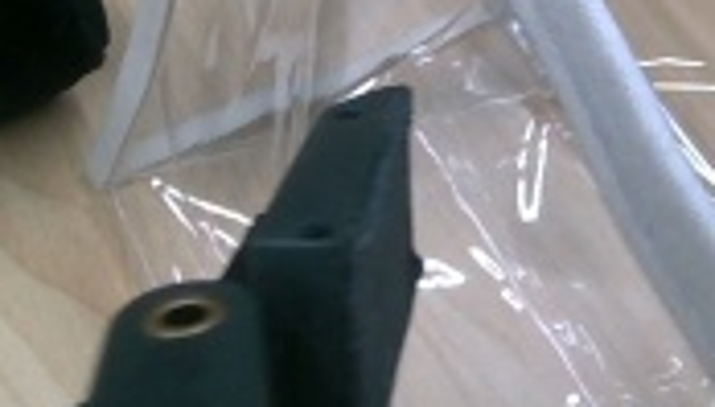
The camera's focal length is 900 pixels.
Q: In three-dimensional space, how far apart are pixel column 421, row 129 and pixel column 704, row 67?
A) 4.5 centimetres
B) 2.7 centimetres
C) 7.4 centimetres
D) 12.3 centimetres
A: D
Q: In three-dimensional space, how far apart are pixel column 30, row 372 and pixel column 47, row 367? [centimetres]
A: 0.4 centimetres
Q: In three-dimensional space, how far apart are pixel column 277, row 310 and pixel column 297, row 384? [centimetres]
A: 0.7 centimetres
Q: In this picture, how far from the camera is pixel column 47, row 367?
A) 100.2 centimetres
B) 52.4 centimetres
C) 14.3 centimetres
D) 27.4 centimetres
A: D
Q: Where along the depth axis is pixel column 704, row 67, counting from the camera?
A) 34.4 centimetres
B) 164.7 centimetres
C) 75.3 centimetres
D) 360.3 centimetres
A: A
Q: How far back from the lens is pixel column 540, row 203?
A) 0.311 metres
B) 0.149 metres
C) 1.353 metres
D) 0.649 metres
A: A
